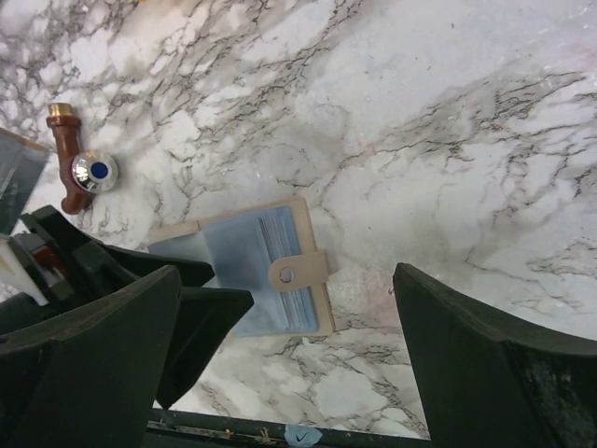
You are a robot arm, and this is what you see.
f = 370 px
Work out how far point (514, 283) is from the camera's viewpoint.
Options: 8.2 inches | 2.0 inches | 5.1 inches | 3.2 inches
8.2 inches
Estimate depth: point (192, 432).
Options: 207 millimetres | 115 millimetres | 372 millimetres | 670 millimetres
372 millimetres
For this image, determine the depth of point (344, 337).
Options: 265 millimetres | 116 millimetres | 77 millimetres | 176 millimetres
265 millimetres
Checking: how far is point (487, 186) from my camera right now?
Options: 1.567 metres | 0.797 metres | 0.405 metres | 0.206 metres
0.206 metres
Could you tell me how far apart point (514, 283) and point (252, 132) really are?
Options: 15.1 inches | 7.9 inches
7.9 inches
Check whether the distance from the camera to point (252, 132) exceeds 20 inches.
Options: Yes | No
No
